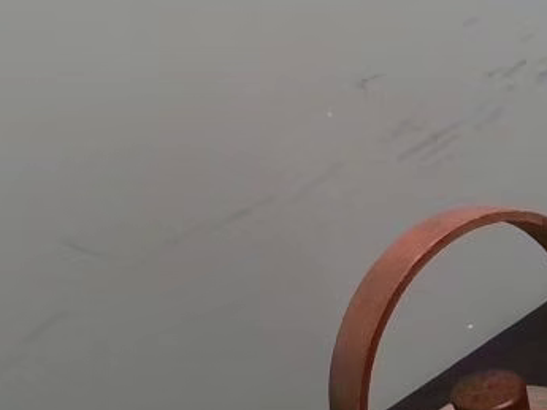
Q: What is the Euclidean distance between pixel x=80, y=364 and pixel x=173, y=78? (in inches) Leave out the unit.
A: 7.6
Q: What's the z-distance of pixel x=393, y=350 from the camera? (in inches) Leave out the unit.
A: 17.9
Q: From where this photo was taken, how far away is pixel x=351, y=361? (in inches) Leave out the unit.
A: 7.3
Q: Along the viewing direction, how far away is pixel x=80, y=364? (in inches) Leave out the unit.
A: 15.8
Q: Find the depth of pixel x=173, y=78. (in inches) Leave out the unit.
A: 15.4
